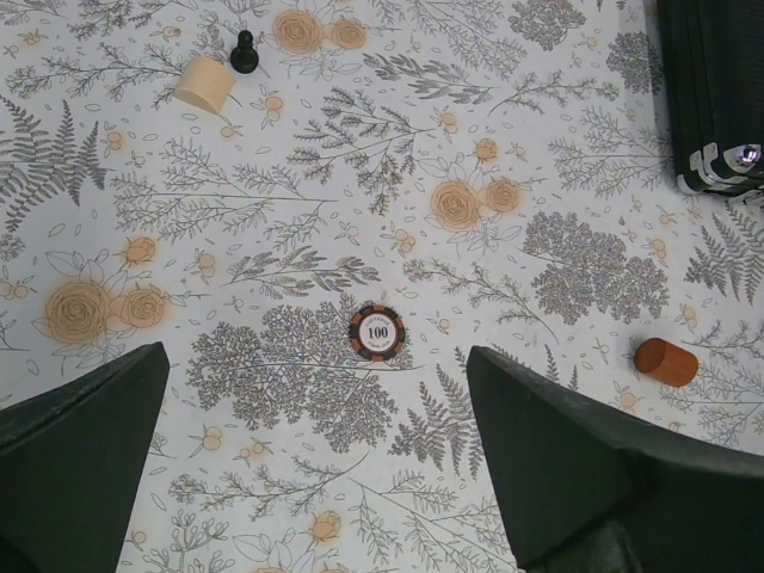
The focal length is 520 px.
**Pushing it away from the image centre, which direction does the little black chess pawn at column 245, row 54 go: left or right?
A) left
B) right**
A) left

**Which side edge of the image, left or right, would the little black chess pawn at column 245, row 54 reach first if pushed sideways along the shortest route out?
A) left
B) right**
A) left

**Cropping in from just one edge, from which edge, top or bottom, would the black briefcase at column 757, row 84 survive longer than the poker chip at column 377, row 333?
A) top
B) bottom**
B) bottom

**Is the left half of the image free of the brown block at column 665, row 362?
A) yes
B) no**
A) yes

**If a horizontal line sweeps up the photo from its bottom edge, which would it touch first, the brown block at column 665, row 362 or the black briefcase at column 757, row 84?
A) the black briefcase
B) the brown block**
B) the brown block

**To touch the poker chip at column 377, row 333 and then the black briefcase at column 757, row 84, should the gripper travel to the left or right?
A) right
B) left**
A) right

